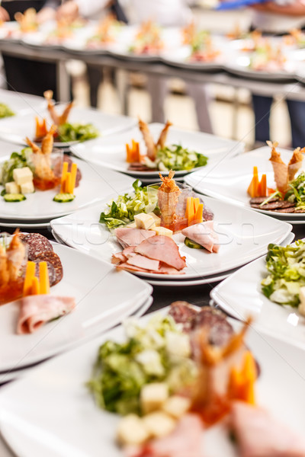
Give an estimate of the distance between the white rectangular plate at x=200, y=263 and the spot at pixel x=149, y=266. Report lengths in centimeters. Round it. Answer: About 7 centimeters apart.
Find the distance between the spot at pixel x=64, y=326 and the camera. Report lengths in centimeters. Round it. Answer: About 85 centimeters from the camera.
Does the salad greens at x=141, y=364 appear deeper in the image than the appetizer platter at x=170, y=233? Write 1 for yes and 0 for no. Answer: 0
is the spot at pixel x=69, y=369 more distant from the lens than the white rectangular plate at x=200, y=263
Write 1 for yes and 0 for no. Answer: 0
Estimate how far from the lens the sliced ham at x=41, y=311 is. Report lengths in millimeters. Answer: Approximately 845 millimeters.
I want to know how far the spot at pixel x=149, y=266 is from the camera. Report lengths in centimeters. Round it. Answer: I'd estimate 93 centimeters.
